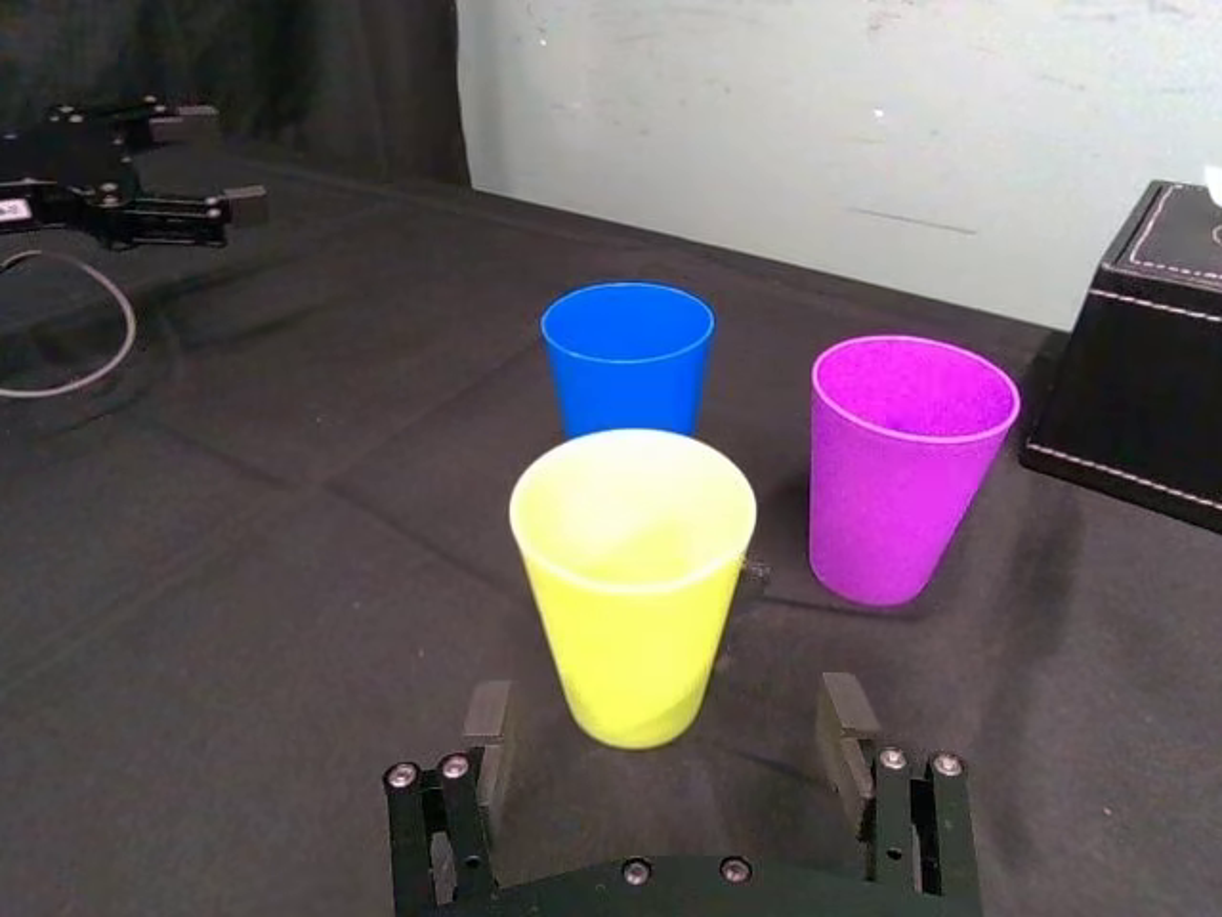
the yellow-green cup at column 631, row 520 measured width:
0.056 m
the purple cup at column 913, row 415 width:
0.053 m
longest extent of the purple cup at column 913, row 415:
0.091 m
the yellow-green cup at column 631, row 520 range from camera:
0.235 m
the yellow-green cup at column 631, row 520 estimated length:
0.088 m
